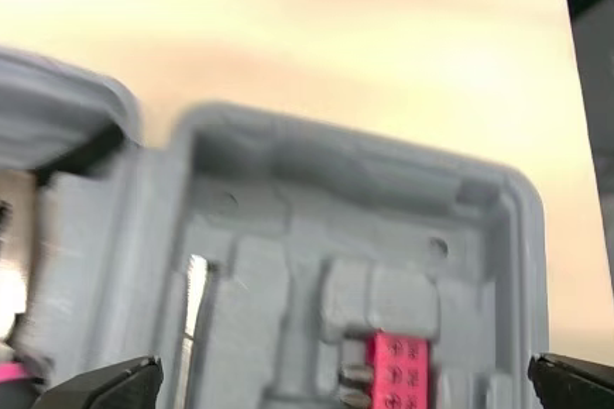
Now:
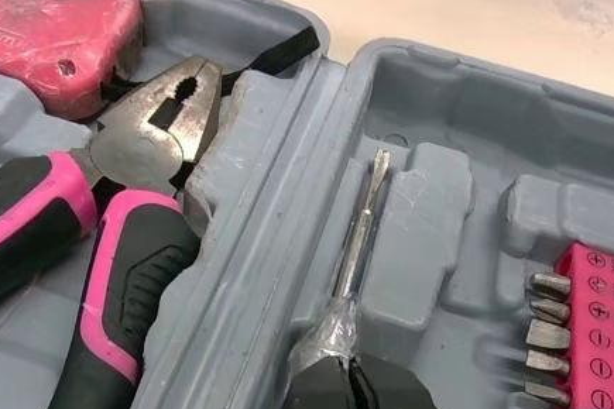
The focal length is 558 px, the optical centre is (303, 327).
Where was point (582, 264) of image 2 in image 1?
[383, 355]
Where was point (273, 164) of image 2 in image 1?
[98, 306]
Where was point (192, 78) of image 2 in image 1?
[5, 202]
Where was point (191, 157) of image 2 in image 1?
[20, 308]
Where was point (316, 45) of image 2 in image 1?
[125, 136]
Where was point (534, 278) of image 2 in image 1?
[343, 370]
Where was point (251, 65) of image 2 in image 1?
[63, 164]
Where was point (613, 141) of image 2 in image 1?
[425, 191]
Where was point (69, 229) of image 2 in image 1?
out of view
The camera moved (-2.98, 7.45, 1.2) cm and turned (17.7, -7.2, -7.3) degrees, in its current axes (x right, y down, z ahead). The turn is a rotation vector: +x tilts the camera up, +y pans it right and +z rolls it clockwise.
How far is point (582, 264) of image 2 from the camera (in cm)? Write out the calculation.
In image 1: (383, 355)
Lens distortion: small
With the camera's turn undone = (383, 355) rotated by (-17.7, 7.2, 7.3) degrees = (449, 556)
Shift in y = 556 − 264 = 292 px
Pixels from centre = 556 − 327 = 229 px
Depth = (focal length × move down − pixels from centre × move ahead) ÷ shift = (558 × 7.45 − 229 × 1.2) ÷ 292 = (4157.1 − 274.8) ÷ 292 = 3882.3 ÷ 292 = 13.3 cm
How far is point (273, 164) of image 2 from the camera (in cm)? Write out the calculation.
In image 1: (98, 306)
Lens distortion: small
With the camera's turn undone = (98, 306) rotated by (-17.7, 7.2, 7.3) degrees = (163, 458)
Shift in y = 458 − 164 = 294 px
Pixels from centre = 458 − 327 = 131 px
Depth = (focal length × move down − pixels from centre × move ahead) ÷ shift = (558 × 7.45 − 131 × 1.2) ÷ 294 = (4157.1 − 157.2) ÷ 294 = 3999.9 ÷ 294 = 13.6 cm
